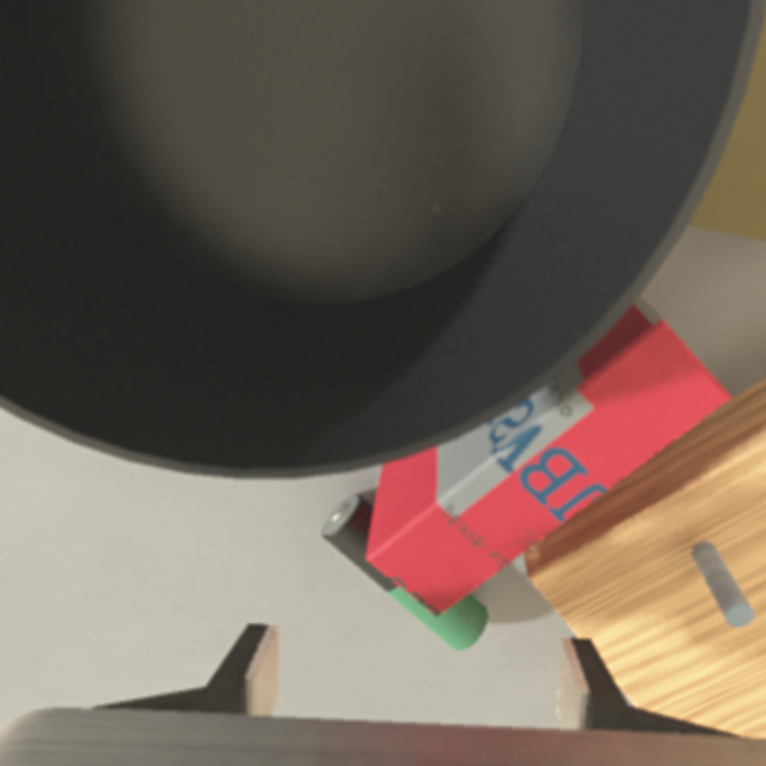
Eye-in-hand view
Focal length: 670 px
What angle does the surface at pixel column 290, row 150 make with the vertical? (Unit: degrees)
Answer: 90
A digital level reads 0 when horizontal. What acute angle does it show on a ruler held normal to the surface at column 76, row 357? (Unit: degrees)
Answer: 4
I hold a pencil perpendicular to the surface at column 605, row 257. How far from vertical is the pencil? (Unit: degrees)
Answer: 87
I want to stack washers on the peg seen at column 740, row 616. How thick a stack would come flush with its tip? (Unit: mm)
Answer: 21
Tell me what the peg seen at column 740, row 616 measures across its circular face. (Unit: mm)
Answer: 6
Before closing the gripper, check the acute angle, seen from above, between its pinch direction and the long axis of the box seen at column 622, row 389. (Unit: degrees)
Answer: 46
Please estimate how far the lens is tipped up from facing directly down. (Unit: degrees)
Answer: 24
